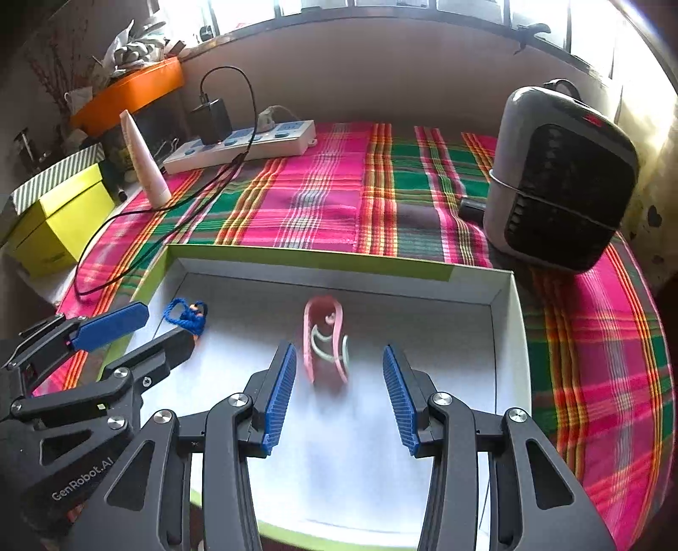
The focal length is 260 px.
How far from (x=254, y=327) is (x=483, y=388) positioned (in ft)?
0.48

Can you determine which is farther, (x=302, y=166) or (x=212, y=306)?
(x=302, y=166)

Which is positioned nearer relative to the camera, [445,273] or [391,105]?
[445,273]

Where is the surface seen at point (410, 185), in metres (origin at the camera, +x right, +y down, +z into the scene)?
(0.074, -0.099, 0.243)

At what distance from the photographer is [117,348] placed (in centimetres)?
12.7

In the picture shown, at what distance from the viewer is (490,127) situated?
352mm

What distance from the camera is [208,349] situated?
0.508 ft

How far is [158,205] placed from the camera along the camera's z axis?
0.911 feet

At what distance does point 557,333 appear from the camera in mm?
133

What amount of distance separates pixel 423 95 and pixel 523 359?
44.8 centimetres

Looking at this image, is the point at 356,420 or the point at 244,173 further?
the point at 244,173

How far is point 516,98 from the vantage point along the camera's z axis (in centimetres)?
10.0

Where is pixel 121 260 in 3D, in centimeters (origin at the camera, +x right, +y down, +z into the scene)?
(-25.2, -2.9, 22.8)

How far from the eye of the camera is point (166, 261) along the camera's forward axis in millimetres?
171

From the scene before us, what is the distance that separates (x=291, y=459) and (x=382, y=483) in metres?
0.05

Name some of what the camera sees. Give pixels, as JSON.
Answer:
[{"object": "grey heater", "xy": [559, 178]}]

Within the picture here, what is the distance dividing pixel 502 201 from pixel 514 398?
0.12 meters

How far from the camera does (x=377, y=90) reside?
1.188 feet
